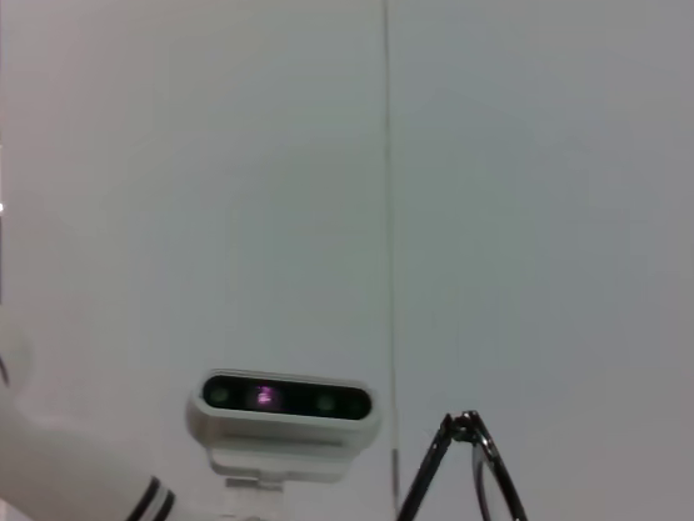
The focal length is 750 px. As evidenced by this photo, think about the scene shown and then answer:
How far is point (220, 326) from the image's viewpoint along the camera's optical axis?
0.715 metres

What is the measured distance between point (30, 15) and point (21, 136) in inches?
4.55

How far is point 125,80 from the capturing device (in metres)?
0.727

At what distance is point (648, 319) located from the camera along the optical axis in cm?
70.8

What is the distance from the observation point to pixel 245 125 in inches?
28.43

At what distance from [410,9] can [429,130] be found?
0.114 m

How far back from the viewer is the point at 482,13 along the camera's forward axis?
712mm

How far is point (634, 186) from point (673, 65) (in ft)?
0.380

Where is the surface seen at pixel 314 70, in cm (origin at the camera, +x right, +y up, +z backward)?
(-3.1, 18.0, -72.1)

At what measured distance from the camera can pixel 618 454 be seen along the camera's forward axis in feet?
2.322

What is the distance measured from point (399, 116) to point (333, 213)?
11.1 centimetres

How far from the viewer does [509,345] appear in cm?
71.5

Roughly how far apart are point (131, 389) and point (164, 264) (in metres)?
0.121

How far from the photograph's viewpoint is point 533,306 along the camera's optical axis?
28.15 inches

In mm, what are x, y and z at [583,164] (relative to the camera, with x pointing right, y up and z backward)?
(223, 91, -712)

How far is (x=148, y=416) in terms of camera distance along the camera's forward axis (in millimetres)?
716

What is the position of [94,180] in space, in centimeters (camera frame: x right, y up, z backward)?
(-23.7, 7.5, -72.3)

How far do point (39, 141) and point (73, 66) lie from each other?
0.254ft
